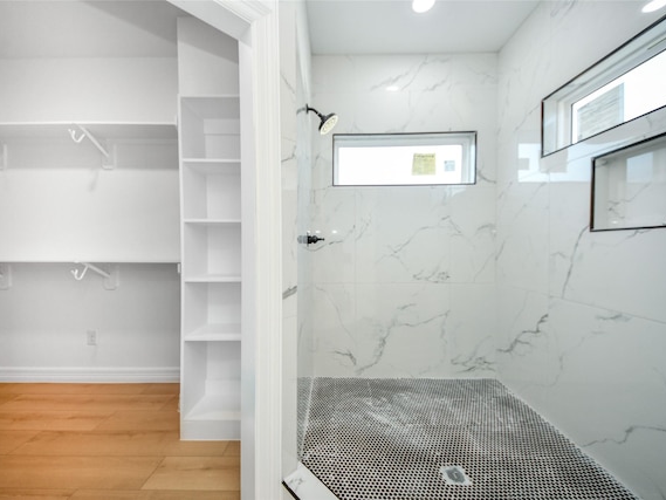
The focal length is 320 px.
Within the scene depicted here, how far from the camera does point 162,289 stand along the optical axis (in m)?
2.52

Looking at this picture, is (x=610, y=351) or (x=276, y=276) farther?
(x=610, y=351)

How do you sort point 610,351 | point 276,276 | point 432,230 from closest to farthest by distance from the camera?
point 276,276 < point 610,351 < point 432,230

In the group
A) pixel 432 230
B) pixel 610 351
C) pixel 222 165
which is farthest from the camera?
pixel 432 230

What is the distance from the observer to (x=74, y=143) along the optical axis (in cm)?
244

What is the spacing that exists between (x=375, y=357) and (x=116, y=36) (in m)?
2.84

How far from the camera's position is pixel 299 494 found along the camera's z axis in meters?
1.15

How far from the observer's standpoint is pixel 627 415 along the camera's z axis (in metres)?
1.27

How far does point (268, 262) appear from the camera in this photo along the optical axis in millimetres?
1109

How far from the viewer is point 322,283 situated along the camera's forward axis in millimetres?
2362

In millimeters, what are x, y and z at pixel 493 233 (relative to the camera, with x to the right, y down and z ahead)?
(1151, -117, 2308)

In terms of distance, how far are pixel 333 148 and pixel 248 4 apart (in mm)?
1370

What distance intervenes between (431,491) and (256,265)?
1.06 metres

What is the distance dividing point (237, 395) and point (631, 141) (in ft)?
7.57

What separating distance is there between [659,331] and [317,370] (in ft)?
6.16

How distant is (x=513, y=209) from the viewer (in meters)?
2.10

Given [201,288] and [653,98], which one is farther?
[201,288]

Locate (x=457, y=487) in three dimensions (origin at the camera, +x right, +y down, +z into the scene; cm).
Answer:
(47, 91, 123)

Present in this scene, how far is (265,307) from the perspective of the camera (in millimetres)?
1114

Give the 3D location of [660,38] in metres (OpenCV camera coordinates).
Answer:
(1.25, -0.80, 1.22)

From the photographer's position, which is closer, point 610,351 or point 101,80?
point 610,351

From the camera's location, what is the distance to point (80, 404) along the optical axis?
216 centimetres

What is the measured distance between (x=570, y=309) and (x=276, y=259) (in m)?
1.48
